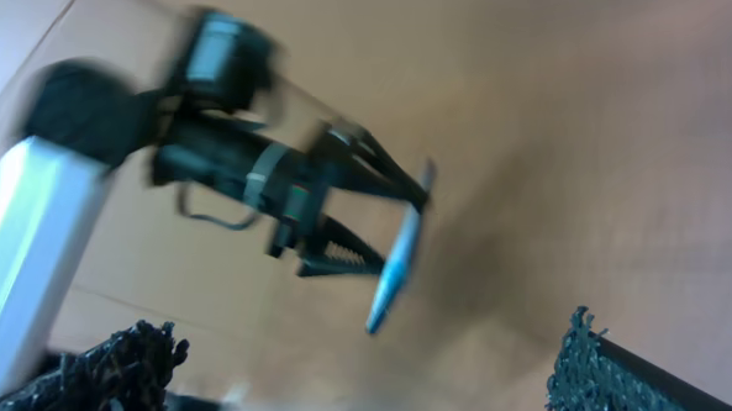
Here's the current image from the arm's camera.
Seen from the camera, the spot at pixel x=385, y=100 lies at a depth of 843 millimeters.
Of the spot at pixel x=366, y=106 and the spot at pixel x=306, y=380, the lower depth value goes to the spot at pixel x=306, y=380.
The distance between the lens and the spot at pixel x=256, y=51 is 290 millimeters.
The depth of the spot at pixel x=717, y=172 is 271 millimeters.
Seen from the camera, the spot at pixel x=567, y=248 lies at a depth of 350 millimeters.
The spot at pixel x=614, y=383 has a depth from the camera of 75 millimeters.
